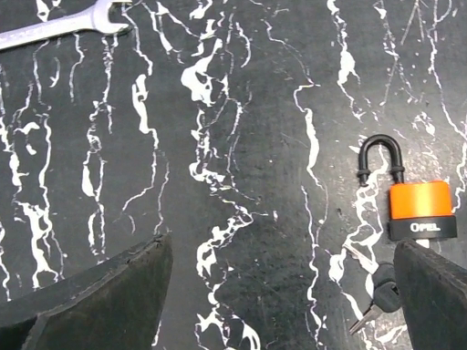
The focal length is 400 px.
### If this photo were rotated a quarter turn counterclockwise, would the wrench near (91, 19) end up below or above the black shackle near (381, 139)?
below

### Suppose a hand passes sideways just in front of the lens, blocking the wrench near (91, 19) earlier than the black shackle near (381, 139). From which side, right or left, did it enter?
left

